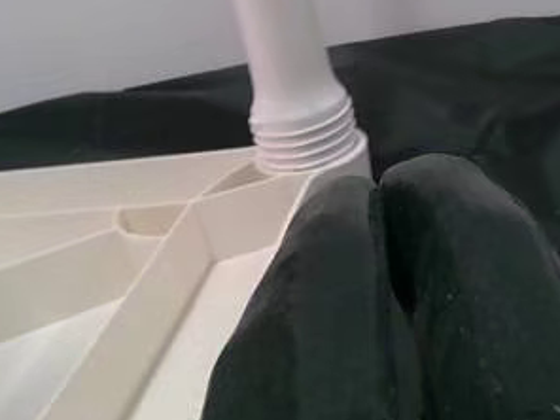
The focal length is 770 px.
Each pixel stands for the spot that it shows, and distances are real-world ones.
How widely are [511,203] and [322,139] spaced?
0.270 meters

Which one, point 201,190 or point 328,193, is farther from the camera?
point 201,190

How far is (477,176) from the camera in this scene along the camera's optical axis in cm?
8.6

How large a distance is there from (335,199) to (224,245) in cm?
27.3

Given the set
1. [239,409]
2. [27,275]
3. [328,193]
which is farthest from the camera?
[27,275]

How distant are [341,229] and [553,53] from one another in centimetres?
47.5

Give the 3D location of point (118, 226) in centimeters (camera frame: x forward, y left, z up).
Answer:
(36.4, 7.6, -0.6)

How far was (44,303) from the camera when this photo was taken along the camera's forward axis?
1.156 feet

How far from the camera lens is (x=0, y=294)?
34.6 cm

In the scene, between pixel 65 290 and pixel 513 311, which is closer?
pixel 513 311

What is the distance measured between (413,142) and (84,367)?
0.240 m

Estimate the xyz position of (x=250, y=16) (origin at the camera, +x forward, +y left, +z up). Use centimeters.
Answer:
(33.4, 1.3, 8.7)

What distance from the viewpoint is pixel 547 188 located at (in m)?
0.364

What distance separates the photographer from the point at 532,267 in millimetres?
69

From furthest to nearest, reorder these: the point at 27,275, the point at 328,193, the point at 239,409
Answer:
the point at 27,275, the point at 328,193, the point at 239,409

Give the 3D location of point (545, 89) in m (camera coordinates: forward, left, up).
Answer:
(0.464, -0.166, 0.075)

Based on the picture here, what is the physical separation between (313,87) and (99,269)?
0.418 feet

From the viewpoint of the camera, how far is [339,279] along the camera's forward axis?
0.069 meters

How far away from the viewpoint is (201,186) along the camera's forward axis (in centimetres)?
37.1

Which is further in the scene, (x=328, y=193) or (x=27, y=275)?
(x=27, y=275)

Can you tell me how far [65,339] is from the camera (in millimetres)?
343

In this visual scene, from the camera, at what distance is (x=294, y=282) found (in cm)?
7.0
